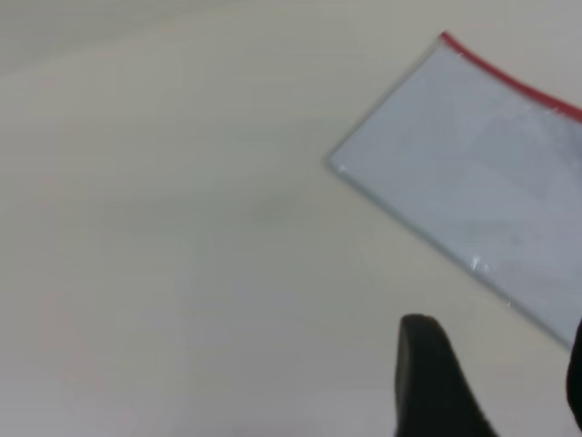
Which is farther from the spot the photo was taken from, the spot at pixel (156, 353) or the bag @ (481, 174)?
The bag @ (481, 174).

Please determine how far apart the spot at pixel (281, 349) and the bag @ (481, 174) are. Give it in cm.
Approx. 28.8 centimetres.

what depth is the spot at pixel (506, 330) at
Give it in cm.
Approx. 52.6 centimetres.

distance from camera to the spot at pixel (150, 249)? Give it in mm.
Approx. 555 millimetres.

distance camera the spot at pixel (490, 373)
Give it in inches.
Approx. 20.0 inches.

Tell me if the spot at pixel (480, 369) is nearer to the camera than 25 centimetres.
No.

